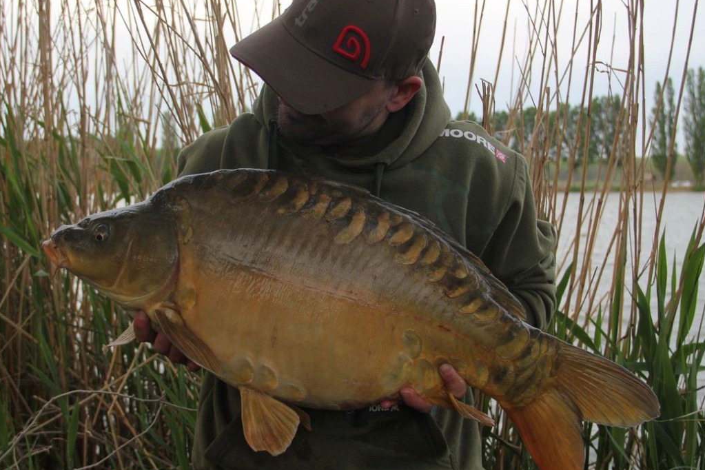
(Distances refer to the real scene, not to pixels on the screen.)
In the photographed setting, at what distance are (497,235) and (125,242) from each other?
71 centimetres

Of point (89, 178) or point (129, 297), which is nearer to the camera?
point (129, 297)

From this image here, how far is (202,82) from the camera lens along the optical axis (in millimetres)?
2588

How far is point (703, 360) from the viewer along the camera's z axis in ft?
14.0

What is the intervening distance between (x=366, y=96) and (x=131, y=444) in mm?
1609

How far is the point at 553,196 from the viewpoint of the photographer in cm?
226

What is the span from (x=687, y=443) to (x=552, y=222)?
2.25 feet

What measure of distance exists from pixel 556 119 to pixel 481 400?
2.66 ft

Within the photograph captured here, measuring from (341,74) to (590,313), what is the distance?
129 cm

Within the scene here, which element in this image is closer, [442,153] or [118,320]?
[442,153]

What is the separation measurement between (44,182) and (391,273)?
1744mm

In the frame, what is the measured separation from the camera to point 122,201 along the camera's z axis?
11.0 ft

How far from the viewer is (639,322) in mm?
2128

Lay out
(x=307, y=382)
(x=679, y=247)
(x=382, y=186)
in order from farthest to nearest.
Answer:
(x=679, y=247) → (x=382, y=186) → (x=307, y=382)

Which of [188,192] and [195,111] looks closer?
[188,192]

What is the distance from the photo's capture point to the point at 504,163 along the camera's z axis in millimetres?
1585

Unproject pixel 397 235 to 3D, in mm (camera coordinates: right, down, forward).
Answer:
(76, 1, 1363)

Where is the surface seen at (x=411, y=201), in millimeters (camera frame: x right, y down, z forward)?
(111, -64, 1537)

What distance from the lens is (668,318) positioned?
83.2 inches

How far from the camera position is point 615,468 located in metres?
2.14

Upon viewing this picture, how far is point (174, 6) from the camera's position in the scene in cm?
254

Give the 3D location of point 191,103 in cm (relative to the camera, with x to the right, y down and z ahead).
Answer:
(-53, -43, 263)

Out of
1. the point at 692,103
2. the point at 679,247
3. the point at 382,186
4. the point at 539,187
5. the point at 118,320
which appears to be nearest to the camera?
the point at 382,186
